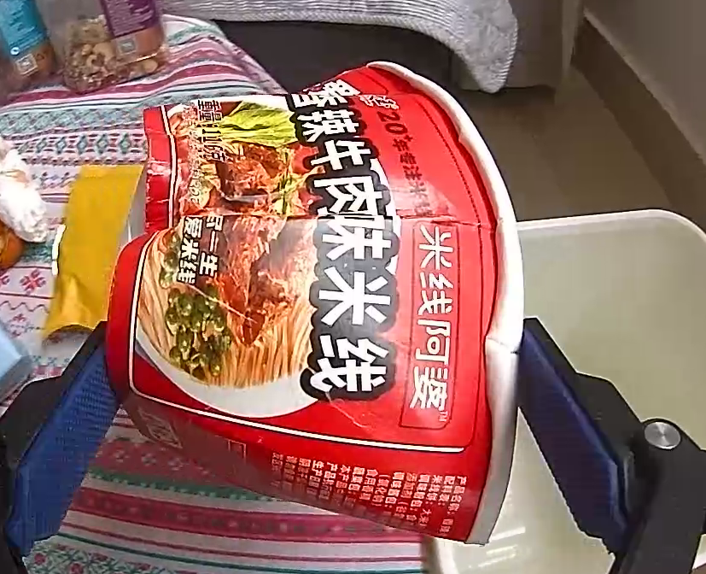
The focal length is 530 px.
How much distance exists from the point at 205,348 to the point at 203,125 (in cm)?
5.6

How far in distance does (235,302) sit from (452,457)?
0.054m

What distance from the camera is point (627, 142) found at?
2.397ft

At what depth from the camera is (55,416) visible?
0.079 metres

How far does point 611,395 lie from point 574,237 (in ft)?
0.830

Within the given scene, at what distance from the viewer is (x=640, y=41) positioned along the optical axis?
66.3 centimetres

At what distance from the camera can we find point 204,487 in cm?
23.5

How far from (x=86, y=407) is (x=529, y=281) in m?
0.304

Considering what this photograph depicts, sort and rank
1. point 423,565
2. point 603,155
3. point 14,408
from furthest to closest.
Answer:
point 603,155 > point 423,565 > point 14,408

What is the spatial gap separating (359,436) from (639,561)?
6.0cm

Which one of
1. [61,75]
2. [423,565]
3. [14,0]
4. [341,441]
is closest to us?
[341,441]

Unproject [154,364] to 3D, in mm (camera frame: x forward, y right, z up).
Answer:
(99, -39, -16)

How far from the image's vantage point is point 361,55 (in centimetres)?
48.9

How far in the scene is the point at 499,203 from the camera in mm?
117

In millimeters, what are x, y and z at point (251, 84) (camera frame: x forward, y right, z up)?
(362, -75, 148)

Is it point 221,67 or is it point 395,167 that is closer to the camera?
point 395,167

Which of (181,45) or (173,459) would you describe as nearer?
(173,459)

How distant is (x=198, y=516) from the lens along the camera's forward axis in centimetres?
22.7

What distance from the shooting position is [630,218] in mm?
315

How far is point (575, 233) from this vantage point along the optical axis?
315 mm

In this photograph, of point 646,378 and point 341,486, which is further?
point 646,378

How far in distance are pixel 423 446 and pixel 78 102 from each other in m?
0.399

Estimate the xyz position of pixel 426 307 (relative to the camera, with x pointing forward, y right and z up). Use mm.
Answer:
(107, 15, -4)
